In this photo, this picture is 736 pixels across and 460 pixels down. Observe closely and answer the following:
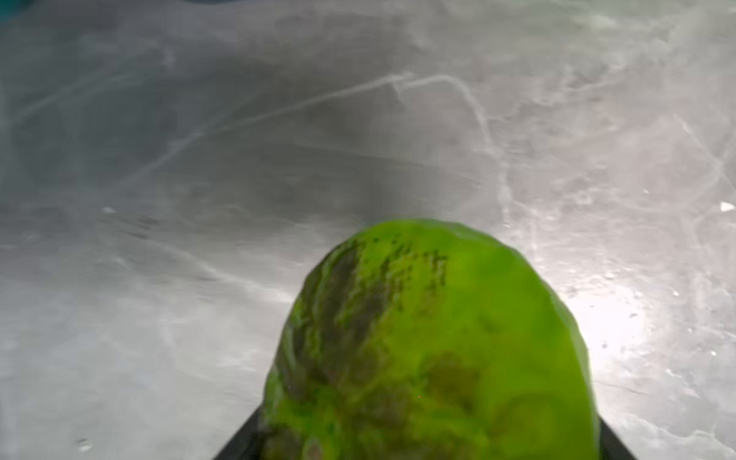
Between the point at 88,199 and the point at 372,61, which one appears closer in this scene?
the point at 372,61

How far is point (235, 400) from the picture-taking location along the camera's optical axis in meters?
0.191

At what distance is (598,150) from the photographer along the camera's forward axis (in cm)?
15.7

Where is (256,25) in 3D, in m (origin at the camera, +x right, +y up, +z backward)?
(-0.042, 0.075, -0.164)

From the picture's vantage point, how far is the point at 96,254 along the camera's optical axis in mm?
186

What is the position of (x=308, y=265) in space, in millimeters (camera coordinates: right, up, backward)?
(-23, -13, -178)

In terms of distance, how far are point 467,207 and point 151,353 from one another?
0.465 feet

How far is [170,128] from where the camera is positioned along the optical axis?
17.4 cm

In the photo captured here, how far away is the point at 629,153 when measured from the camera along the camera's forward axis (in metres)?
0.156

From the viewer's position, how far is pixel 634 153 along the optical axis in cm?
15.6

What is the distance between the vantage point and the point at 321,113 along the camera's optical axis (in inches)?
6.57

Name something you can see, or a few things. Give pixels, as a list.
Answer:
- bare custard apple (430,393)

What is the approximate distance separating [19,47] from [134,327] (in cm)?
11.0

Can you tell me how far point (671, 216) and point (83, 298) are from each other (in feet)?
0.808

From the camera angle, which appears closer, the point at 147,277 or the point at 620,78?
the point at 620,78

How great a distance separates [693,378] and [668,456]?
0.036m

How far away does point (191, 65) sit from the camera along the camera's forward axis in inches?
6.65
